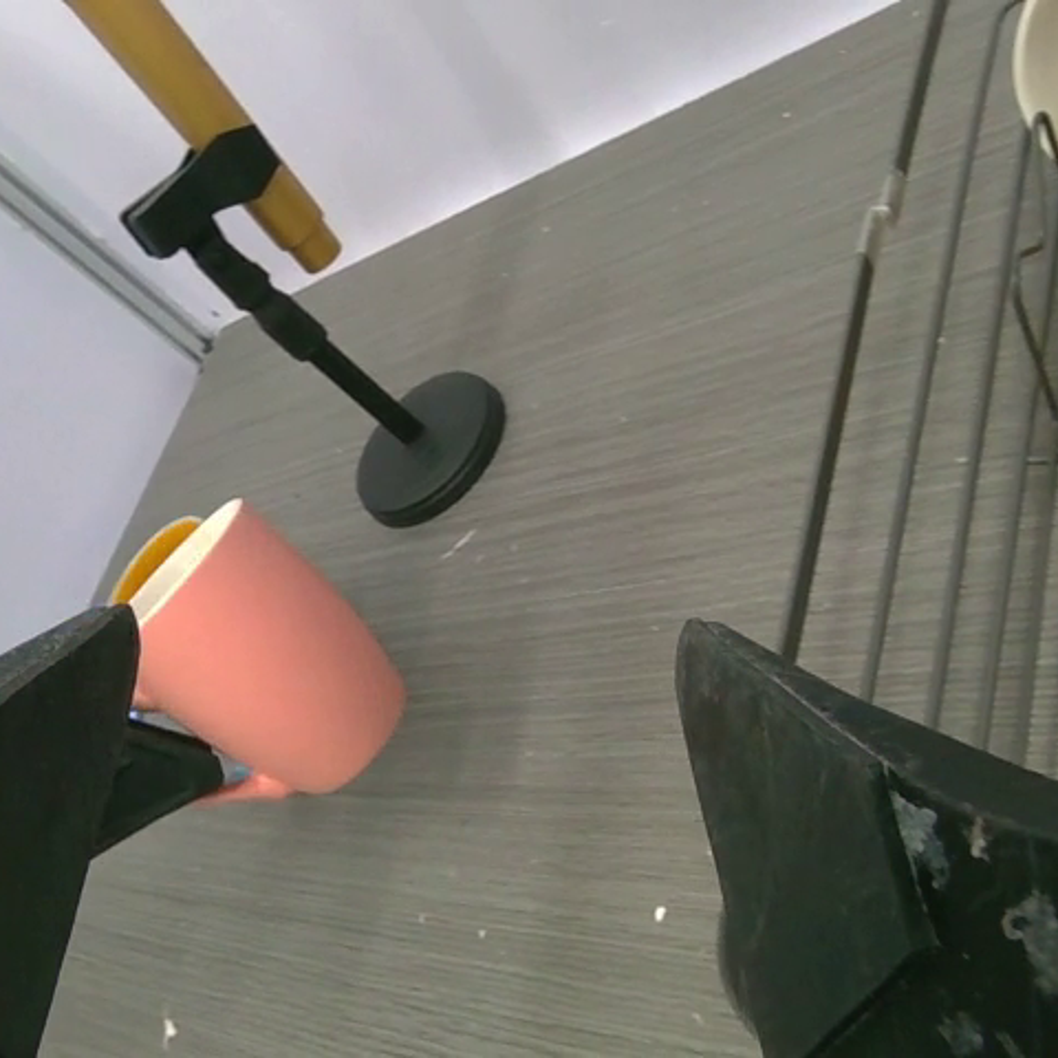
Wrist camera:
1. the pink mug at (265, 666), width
7.4 centimetres.
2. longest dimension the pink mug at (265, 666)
12.1 centimetres.
